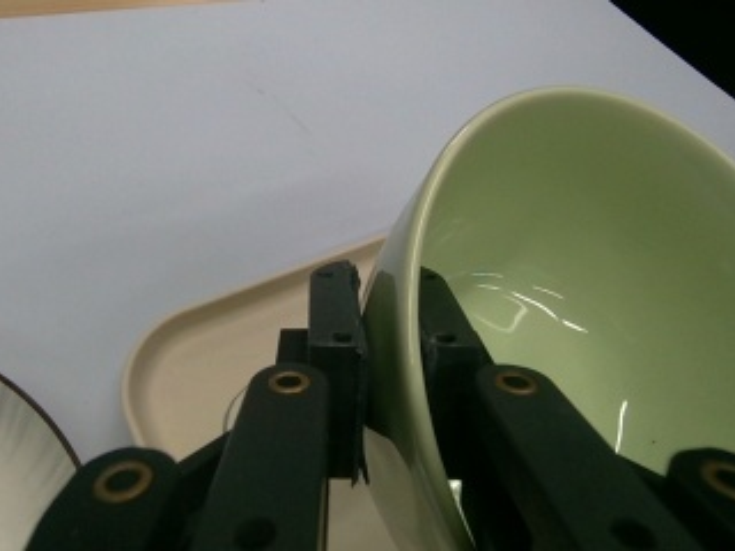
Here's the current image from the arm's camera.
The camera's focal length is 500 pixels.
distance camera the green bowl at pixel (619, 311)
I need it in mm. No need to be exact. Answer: 149 mm
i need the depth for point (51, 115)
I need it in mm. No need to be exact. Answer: 245 mm
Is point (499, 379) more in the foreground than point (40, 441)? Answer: yes
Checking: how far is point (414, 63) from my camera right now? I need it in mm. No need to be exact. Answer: 377 mm
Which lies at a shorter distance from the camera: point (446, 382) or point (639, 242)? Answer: point (446, 382)
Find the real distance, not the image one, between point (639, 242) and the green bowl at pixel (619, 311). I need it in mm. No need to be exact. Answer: 22 mm
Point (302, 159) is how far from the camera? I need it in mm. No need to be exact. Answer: 283 mm
